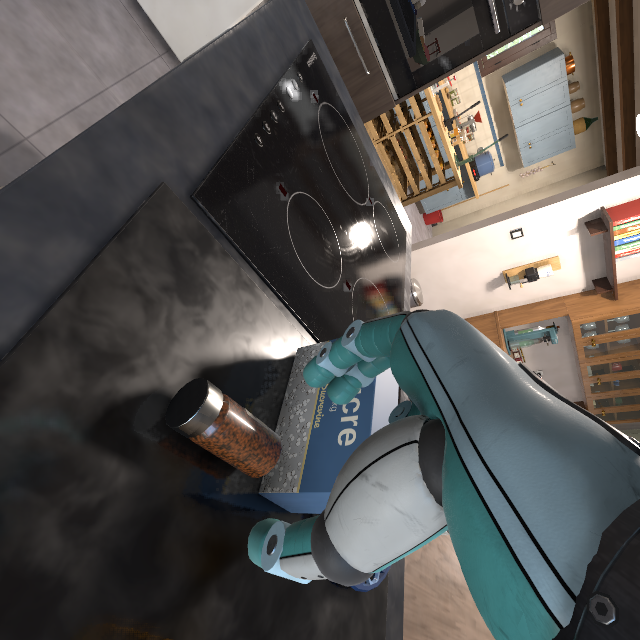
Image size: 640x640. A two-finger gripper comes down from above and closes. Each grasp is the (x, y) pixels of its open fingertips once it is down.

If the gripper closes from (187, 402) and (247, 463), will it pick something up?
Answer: No

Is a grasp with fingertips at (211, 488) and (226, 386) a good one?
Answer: Yes

